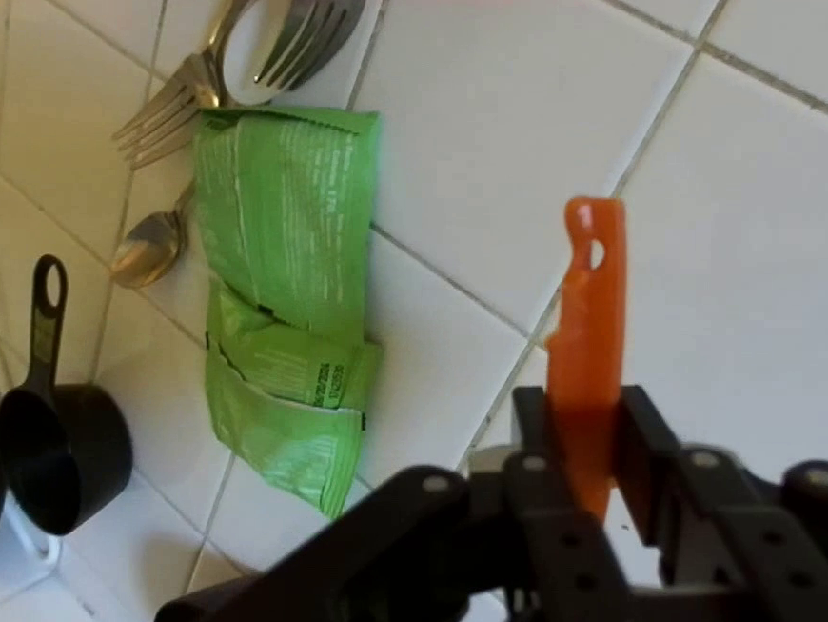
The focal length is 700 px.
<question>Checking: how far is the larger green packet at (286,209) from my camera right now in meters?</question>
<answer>About 0.288 m</answer>
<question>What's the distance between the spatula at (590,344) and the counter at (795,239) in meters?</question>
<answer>About 0.098 m</answer>
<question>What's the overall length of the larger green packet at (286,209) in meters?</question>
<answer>About 0.174 m</answer>
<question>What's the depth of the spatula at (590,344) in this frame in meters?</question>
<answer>About 0.157 m</answer>
